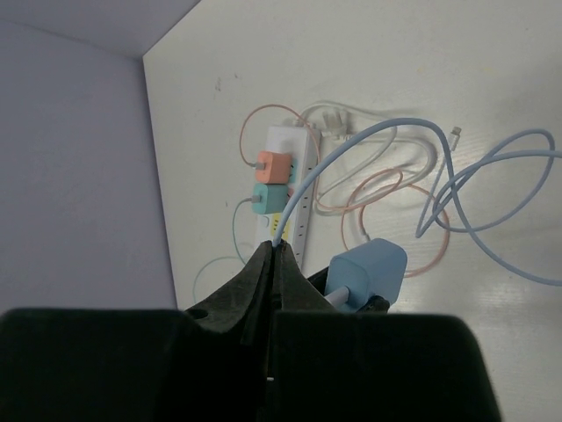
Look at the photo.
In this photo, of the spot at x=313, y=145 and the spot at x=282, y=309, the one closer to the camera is the spot at x=282, y=309.
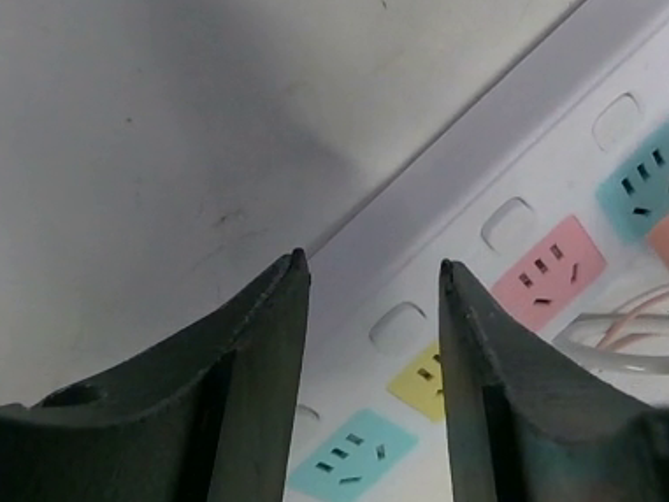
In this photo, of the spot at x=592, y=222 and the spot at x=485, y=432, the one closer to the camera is the spot at x=485, y=432.
